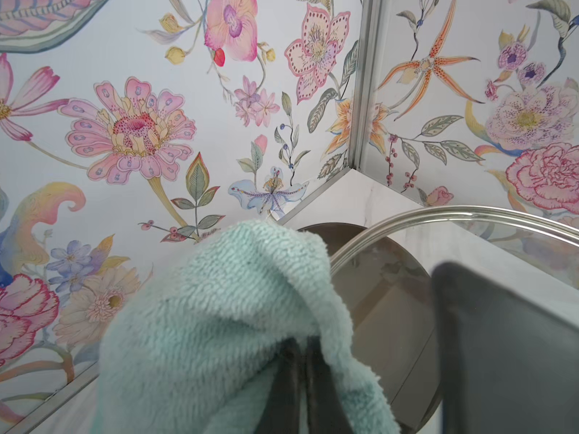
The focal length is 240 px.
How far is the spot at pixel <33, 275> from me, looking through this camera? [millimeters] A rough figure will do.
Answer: approximately 341 mm
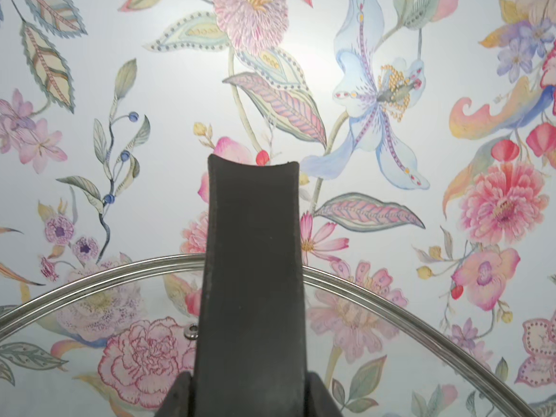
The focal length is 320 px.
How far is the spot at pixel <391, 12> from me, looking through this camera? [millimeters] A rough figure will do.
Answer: approximately 432 mm
